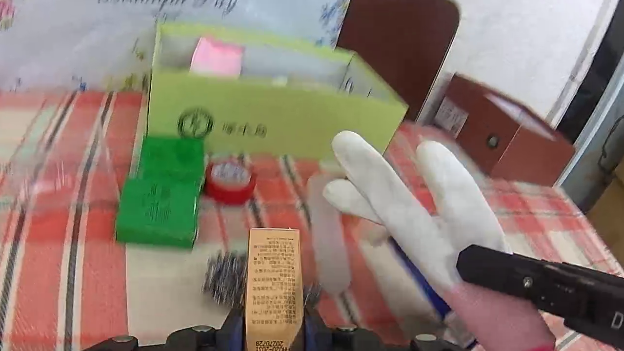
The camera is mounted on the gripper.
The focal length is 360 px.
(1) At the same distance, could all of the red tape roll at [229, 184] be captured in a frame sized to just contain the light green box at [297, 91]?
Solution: yes
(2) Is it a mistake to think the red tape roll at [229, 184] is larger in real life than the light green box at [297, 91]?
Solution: yes
